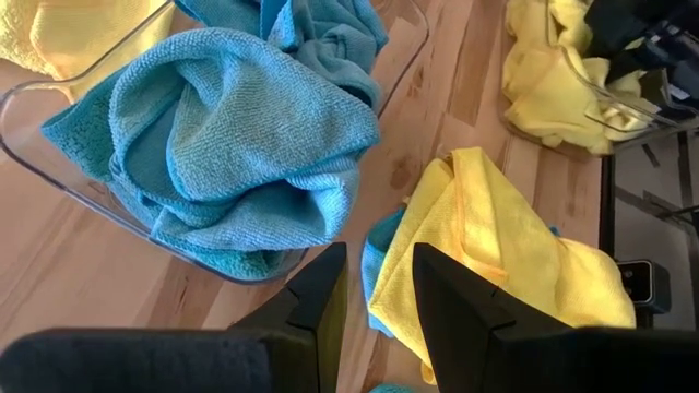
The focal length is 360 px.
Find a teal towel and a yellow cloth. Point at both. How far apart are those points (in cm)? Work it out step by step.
Teal towel: at (222, 138), depth: about 17.7 cm
Yellow cloth: at (470, 216), depth: about 31.6 cm
Offset across the image: about 17.7 cm
Depth offset = 31.6 - 17.7 = 13.9 cm
Total distance = sqrt(offset across the image^2 + depth offset^2) = sqrt(17.7^2 + 13.9^2) = 22.5 cm
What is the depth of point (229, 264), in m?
0.197
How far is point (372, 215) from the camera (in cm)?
33.0
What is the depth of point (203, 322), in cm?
26.0
